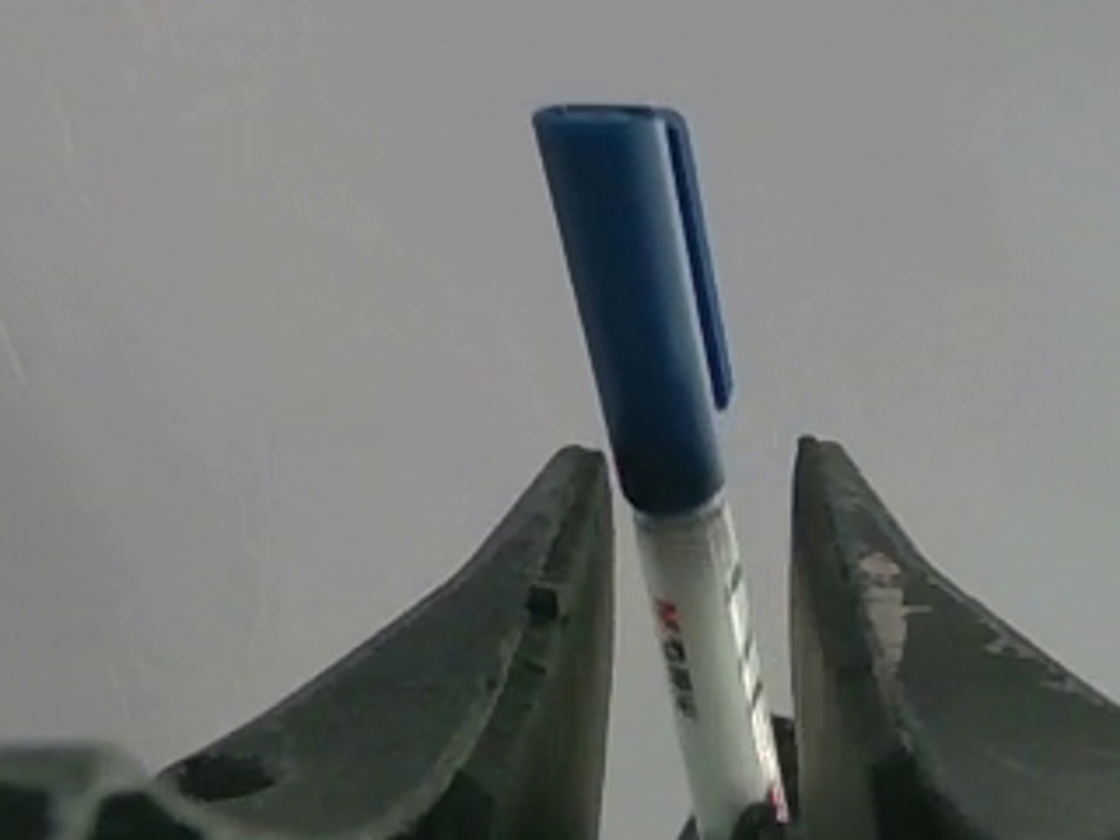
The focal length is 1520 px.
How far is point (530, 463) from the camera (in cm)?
82.5
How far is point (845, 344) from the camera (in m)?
0.837
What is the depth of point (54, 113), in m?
0.830
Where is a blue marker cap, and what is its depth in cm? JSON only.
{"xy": [614, 152], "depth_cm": 13.3}
